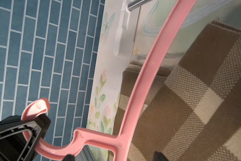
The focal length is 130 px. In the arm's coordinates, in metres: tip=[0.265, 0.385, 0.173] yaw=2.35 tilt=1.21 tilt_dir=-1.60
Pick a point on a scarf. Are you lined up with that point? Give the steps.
Scarf: at (225, 103)
Spot straight below the gripper: (202, 147)
Error right in the picture ≈ 0.030 m
Error up in the picture ≈ 0.042 m
Picture right, in the arm's axes = (cos(yaw), sin(yaw)) = (cos(2.35), sin(2.35)) = (-0.703, 0.711)
Picture up, in the arm's axes = (-sin(yaw), cos(yaw)) = (-0.711, -0.703)
Move = error right * picture right + error up * picture up = 0.030 * (-0.703, 0.711) + 0.042 * (-0.711, -0.703) = (-0.051, -0.008) m
New position = tip + move = (0.265, 0.385) + (-0.051, -0.008) = (0.214, 0.377) m
Distance to move = sqrt((-0.051)^2 + (-0.008)^2) = 0.052 m
Lined up (within 0.02 m)? 0.052 >= 0.02, so no
